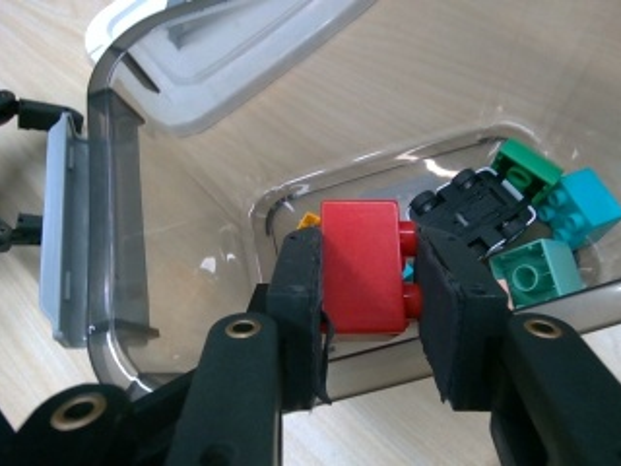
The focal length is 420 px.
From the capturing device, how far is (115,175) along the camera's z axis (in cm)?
15.9

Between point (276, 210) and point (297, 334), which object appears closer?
point (297, 334)

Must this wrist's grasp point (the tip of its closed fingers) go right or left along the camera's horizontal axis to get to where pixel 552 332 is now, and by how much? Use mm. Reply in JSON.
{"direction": "right", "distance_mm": 26}

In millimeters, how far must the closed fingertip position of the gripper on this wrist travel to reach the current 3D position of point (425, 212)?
112

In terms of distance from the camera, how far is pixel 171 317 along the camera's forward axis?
16.1 centimetres

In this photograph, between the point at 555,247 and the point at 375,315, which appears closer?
the point at 375,315

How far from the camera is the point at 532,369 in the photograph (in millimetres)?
59

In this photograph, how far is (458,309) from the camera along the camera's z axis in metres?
0.07

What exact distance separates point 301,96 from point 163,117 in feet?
0.45

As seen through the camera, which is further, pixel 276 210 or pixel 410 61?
pixel 410 61

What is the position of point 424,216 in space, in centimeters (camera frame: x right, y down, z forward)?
(5.8, -0.8, 21.2)

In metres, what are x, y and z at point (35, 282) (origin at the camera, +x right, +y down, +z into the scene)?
(-0.187, 0.034, 0.295)

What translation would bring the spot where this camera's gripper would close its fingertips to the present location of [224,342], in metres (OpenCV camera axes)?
(-0.029, 0.009, -0.043)

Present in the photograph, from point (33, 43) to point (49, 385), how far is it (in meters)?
0.31

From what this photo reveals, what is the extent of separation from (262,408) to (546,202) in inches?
8.89

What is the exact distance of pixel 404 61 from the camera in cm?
30.9

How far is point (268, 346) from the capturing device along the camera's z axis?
0.07 meters

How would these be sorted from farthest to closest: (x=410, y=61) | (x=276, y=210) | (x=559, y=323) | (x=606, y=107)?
1. (x=410, y=61)
2. (x=276, y=210)
3. (x=606, y=107)
4. (x=559, y=323)

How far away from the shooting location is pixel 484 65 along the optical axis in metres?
0.29

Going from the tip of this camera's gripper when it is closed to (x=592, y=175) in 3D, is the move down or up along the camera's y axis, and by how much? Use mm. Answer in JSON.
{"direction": "up", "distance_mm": 39}

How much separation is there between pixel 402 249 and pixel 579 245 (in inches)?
6.65

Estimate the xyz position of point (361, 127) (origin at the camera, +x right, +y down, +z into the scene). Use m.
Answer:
(0.036, -0.074, 0.294)

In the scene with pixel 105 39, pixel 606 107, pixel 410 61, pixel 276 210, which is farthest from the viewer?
pixel 105 39

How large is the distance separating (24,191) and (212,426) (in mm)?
345

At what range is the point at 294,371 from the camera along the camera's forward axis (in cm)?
7.7

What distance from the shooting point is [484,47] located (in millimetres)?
300

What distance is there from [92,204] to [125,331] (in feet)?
0.16
